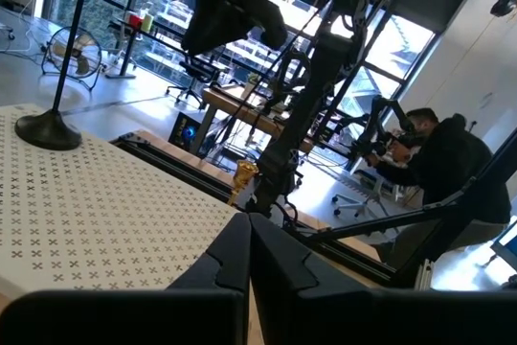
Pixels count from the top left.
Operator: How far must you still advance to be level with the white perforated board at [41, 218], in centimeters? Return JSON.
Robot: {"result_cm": 12.4}
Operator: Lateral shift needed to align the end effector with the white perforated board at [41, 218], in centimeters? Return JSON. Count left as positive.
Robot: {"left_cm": 15.5}
